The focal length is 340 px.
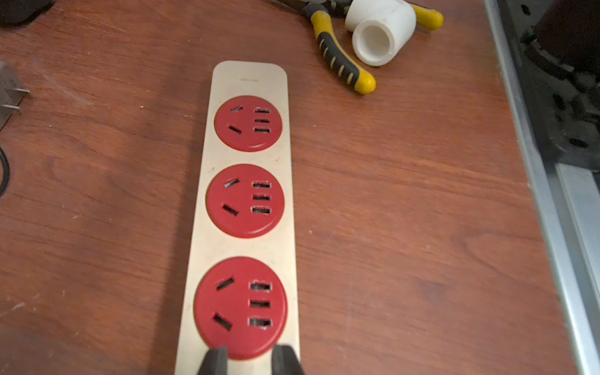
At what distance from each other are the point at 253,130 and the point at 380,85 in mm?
116

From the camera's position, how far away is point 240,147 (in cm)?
16.9

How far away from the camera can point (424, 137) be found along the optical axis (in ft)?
0.76

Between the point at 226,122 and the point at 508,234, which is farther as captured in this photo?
the point at 508,234

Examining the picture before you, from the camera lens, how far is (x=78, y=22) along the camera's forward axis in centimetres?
22.5

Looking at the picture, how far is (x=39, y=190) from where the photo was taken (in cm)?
16.0

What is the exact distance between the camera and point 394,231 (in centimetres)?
19.2

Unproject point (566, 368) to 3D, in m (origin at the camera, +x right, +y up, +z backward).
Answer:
(0.118, -0.075, -0.177)

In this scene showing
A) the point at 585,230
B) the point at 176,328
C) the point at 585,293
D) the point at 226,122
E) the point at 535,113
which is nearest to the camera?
the point at 176,328

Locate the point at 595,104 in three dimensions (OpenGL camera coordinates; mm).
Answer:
(189, 52, -247)

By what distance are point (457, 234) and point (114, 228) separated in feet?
0.59

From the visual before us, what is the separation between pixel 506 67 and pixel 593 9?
0.06 metres

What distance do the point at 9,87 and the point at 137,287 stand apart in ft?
0.45

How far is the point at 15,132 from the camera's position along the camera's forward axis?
17.3cm

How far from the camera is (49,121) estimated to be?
7.10 inches

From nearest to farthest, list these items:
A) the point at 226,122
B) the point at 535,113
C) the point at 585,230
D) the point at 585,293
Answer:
1. the point at 226,122
2. the point at 585,293
3. the point at 585,230
4. the point at 535,113

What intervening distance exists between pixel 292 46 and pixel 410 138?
0.348 ft

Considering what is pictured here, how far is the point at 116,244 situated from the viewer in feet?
0.51

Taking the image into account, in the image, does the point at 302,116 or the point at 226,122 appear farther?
the point at 302,116

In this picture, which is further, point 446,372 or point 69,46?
point 69,46

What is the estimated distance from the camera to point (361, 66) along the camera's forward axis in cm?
25.4

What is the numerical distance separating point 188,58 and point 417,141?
0.16 m

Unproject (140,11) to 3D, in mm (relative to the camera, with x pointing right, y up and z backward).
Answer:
(-126, 130, -243)
